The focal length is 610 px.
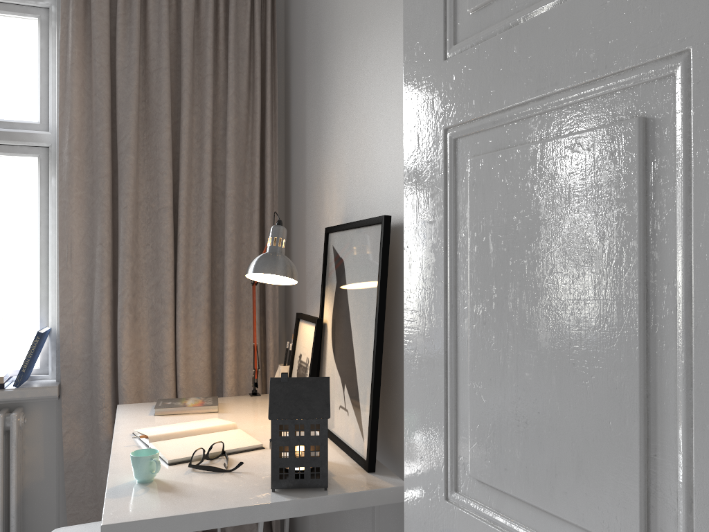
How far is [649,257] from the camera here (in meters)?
0.68

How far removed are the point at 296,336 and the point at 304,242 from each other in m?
0.43

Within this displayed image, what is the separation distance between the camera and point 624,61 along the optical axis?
70 centimetres

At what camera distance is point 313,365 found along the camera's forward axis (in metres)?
1.87

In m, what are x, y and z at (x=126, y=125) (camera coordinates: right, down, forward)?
(-0.87, -0.52, 2.33)

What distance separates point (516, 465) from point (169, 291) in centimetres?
181

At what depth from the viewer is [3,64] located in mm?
2438

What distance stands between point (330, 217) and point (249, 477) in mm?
925

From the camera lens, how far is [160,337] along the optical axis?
93.7 inches

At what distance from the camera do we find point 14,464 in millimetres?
2219

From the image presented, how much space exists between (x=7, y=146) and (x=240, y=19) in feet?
3.47

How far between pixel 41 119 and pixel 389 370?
182 centimetres

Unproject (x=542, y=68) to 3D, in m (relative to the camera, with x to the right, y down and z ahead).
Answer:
(0.25, -0.26, 0.82)

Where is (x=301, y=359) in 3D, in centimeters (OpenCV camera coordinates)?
(-17, 31, 201)

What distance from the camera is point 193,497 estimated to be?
1.30 meters

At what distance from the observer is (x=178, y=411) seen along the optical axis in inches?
80.5

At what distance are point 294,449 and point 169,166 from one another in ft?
4.75

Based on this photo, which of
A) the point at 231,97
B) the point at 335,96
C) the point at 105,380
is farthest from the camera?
the point at 231,97

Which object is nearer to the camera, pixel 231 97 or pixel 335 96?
pixel 335 96

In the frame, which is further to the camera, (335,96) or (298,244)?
(298,244)

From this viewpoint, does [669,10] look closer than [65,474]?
Yes

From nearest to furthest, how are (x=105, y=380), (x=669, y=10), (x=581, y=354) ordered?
1. (x=669, y=10)
2. (x=581, y=354)
3. (x=105, y=380)

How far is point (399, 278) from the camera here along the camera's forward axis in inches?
59.8
